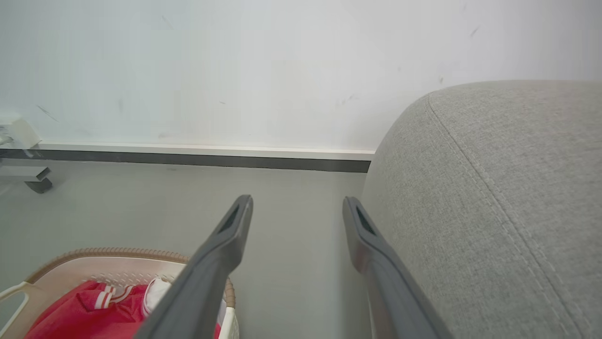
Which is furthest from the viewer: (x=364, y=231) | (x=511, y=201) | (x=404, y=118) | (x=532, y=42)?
(x=532, y=42)

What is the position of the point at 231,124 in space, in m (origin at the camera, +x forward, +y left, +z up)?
(0.593, 0.179, 0.161)

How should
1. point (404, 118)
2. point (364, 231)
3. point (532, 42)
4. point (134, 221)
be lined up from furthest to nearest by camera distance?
point (134, 221)
point (532, 42)
point (404, 118)
point (364, 231)

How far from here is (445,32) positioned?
40.8cm

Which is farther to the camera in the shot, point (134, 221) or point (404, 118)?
point (134, 221)

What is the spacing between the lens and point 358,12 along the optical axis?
1.329 feet

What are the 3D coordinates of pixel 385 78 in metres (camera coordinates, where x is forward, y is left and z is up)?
(0.477, -0.177, 0.226)

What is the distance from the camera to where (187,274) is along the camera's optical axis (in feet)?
0.225

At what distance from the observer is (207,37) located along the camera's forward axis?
0.459 m

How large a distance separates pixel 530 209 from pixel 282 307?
0.382m

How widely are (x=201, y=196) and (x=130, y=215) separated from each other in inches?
6.95

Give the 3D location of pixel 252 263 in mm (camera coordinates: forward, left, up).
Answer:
(468, 98, -156)

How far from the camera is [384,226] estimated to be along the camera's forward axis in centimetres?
24.4

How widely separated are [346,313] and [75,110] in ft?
2.805

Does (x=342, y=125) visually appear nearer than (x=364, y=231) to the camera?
No

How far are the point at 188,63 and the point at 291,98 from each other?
9.35 inches

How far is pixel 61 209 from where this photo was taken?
1.909ft

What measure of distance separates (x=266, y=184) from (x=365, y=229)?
558 mm

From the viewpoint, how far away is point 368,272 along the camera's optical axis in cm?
7.7

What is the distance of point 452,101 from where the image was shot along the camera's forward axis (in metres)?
0.227

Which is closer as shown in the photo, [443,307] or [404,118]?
[443,307]

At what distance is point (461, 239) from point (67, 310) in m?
0.450

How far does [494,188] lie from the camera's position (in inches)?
5.79
